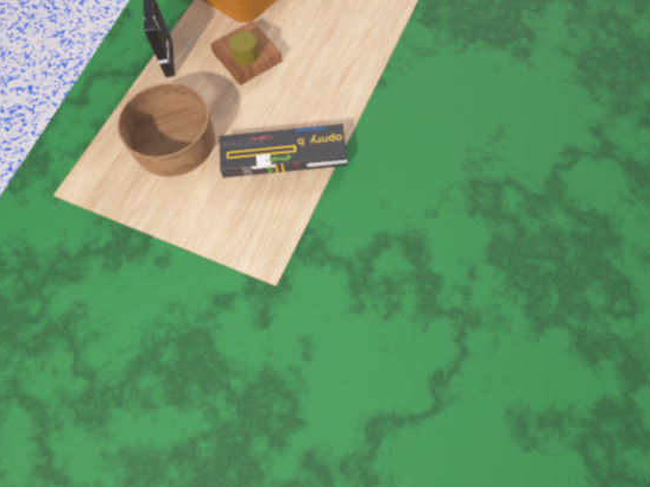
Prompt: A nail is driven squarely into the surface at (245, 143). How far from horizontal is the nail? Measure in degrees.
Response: 90°.

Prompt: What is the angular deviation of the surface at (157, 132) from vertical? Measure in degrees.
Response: 90°.

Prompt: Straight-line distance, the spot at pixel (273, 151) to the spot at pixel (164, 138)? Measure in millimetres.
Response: 136 millimeters.

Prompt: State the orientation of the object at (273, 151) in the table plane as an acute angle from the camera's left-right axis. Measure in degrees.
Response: 5°.

